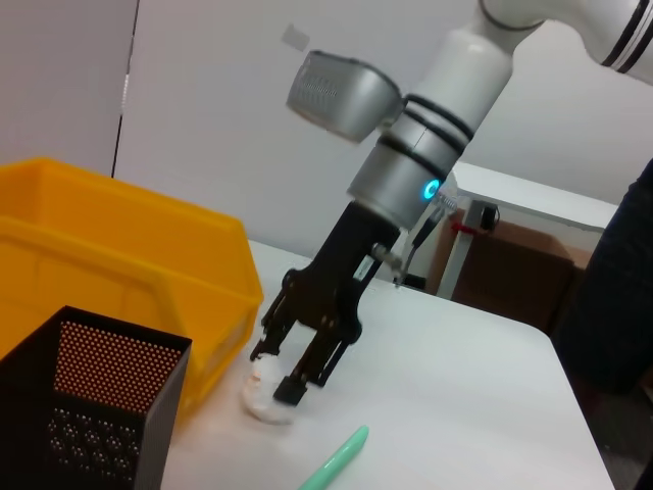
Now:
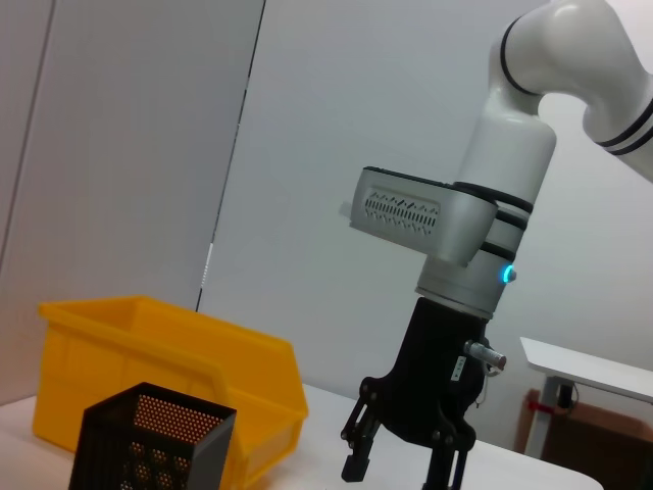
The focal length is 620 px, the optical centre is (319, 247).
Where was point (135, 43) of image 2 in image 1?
out of view
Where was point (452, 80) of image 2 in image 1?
out of view
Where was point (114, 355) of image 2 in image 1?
[22, 253]
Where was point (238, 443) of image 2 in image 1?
[191, 359]
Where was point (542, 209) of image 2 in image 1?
hidden
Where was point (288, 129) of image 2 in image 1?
out of view
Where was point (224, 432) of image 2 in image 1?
[181, 368]
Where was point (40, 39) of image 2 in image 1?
out of view
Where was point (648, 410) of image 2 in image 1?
[559, 227]
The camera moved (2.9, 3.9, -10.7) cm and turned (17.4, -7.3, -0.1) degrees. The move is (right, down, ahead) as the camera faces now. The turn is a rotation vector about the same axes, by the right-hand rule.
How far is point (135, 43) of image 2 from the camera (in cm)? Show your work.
In image 1: out of view, so can't triangulate
Depth ≈ 66.8 cm
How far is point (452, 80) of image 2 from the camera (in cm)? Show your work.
In image 1: out of view, so can't triangulate
Depth ≈ 86.4 cm
